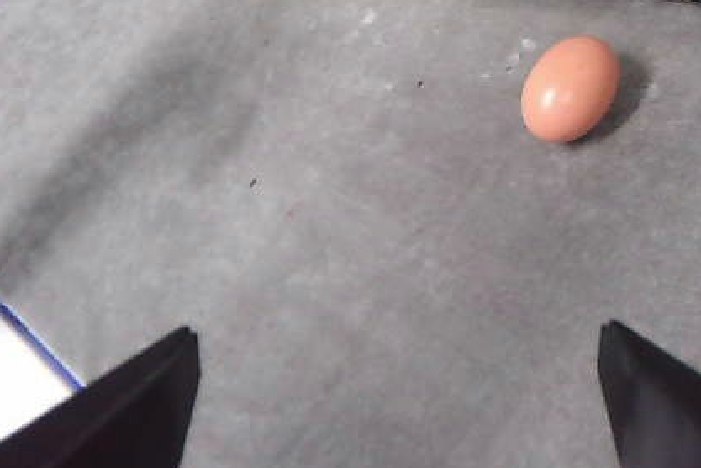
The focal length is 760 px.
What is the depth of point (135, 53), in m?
0.614
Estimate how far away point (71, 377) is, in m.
0.462
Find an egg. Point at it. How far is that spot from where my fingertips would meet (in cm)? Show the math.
Where the fingertips would meet: at (404, 348), depth: about 12.3 cm
Egg: at (570, 88), depth: about 36.6 cm
Forward = object depth - fingertip depth = 36.6 - 12.3 = 24.3 cm
Right of the fingertips: about 8.2 cm
Down from the fingertips: about -6.7 cm
Straight-line distance = sqrt(forward^2 + right^2 + down^2) = sqrt(24.3^2 + 8.2^2 + (-6.7)^2) = 26.5 cm
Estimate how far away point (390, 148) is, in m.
0.442
